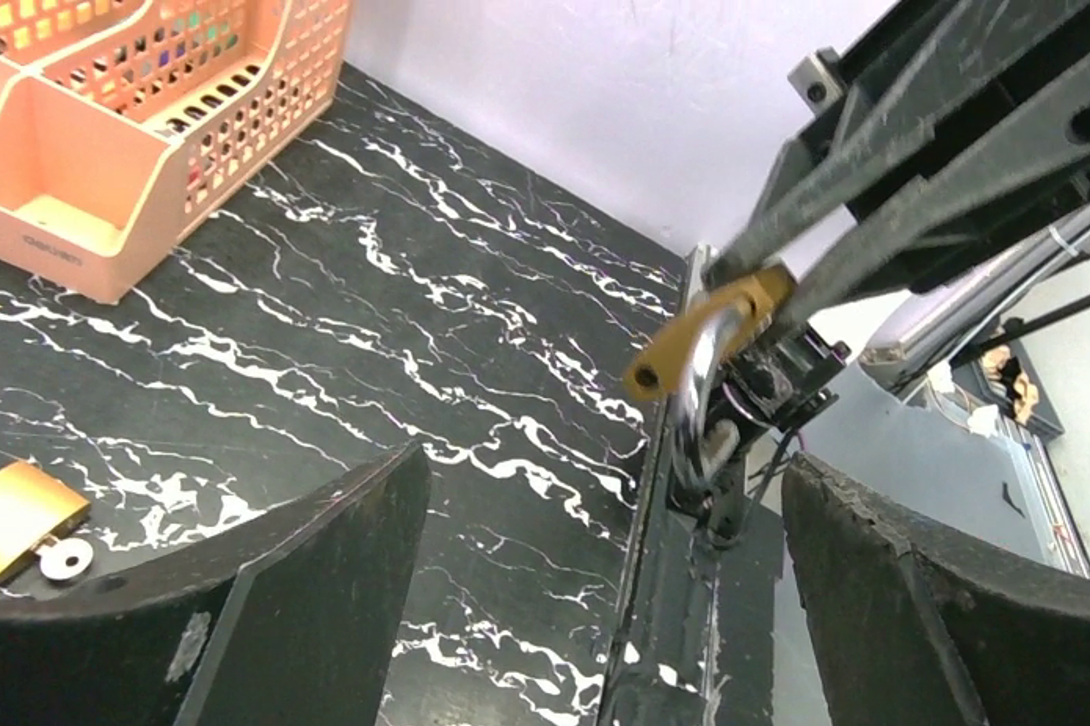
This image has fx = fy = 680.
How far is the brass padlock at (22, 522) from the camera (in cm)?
33.3
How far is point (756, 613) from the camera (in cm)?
51.6
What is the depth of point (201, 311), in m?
0.442
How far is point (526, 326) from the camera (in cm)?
58.6
